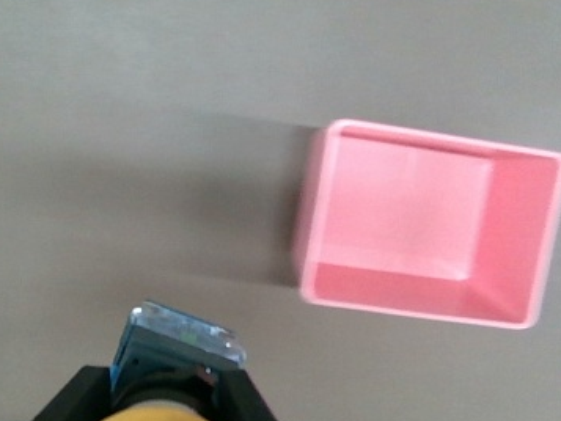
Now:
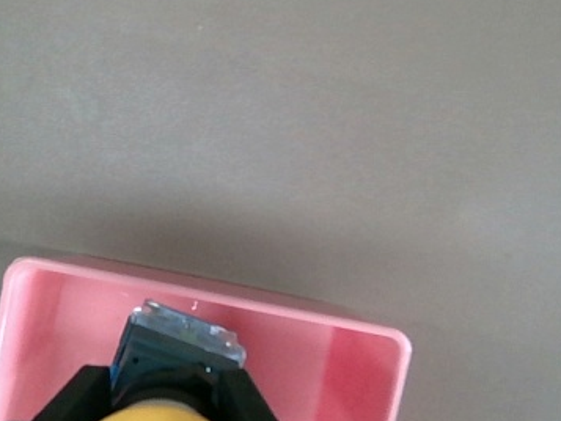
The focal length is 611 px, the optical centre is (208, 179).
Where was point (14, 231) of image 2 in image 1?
[281, 113]
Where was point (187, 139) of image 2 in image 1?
[394, 44]
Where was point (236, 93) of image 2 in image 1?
[426, 11]
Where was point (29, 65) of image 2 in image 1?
out of view
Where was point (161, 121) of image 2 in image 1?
[376, 33]
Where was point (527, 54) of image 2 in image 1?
out of view
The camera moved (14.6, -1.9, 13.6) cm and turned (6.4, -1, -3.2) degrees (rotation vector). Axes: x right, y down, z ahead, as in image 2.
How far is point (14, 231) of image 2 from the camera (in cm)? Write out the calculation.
Same point in image 1: (281, 113)
Lens distortion: small
Without the rotation = (281, 113) rotated by (-6.4, 1, 3.2) degrees = (293, 186)
Shift in x = 293 − 14 = 279 px
Pixels from centre = 293 − 208 = 85 px
Depth = (focal length × move right − pixels from centre × move ahead) / shift = (611 × 14.6 − 85 × 13.6) / 279 = (8920.6 − 1156) / 279 = 7764.6 / 279 = 27.8 cm
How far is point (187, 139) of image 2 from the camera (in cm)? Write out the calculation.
Same point in image 1: (394, 44)
Lens distortion: small
Without the rotation = (394, 44) rotated by (-6.4, 1, 3.2) degrees = (408, 124)
Shift in x = 408 − 187 = 221 px
Pixels from centre = 408 − 208 = 200 px
Depth = (focal length × move right − pixels from centre × move ahead) / shift = (611 × 14.6 − 200 × 13.6) / 221 = (8920.6 − 2720) / 221 = 6200.6 / 221 = 28.1 cm
